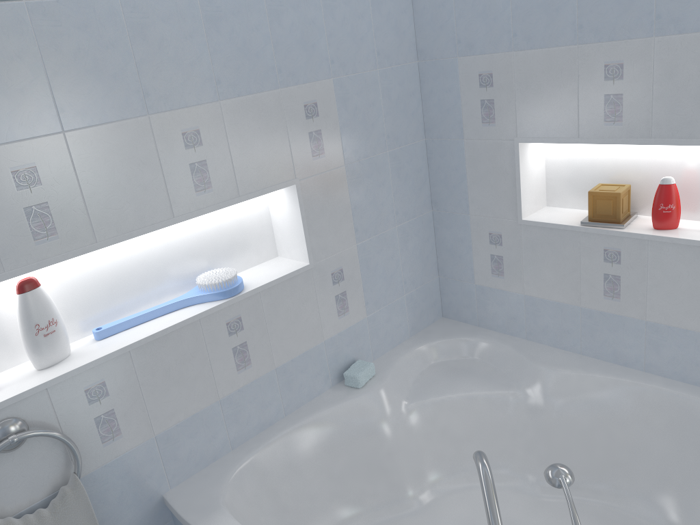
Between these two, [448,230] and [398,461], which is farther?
[448,230]

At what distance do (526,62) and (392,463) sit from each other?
64.2 inches

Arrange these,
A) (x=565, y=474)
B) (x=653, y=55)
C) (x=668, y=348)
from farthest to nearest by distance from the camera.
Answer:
(x=668, y=348), (x=653, y=55), (x=565, y=474)

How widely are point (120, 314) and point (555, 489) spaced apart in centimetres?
176

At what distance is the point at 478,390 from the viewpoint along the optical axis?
99.4 inches

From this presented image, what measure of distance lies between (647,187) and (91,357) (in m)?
2.03

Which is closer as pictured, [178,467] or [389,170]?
[178,467]

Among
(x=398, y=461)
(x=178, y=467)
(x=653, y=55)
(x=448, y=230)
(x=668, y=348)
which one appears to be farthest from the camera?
(x=448, y=230)

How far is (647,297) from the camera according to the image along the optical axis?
222cm

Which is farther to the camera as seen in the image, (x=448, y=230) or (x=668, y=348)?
(x=448, y=230)

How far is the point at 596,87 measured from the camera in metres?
2.10

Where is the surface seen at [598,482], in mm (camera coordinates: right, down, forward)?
(955, 845, 2330)

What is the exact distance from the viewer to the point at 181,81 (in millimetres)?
1871

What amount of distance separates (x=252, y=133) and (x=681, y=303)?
1.62 metres

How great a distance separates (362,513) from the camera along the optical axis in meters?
2.37

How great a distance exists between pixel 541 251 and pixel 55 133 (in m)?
1.81

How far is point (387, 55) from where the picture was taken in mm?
2468

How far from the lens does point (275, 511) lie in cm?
220

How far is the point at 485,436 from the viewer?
2.51m

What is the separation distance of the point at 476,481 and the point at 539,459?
0.89 feet

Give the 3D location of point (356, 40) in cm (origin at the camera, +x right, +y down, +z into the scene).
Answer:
(3, -86, 234)

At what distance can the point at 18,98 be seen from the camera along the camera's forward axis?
157 centimetres

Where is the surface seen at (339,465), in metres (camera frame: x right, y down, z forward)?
(-0.04, 0.79, 2.38)
